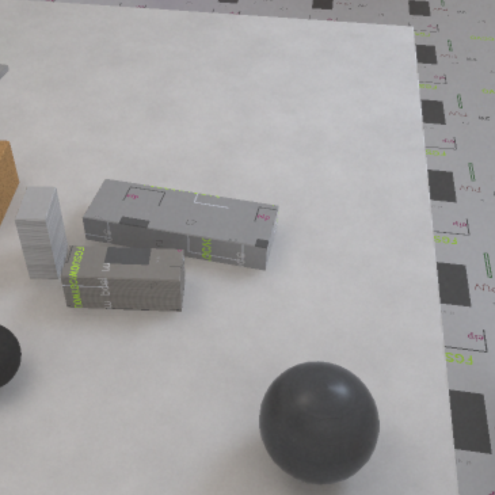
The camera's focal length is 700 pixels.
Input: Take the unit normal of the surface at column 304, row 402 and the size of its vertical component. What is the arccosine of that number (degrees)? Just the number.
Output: 24
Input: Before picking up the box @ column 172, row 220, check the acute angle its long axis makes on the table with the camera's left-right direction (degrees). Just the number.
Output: 12
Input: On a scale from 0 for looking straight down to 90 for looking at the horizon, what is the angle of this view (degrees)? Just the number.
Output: 46
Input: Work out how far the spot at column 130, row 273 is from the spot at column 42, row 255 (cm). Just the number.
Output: 7
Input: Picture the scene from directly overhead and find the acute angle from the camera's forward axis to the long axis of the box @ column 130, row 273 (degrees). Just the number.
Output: 89
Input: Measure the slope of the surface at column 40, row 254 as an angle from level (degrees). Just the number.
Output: 90
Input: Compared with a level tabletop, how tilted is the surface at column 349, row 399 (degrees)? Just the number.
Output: 25
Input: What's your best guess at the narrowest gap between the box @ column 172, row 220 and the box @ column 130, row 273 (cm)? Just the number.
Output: 2
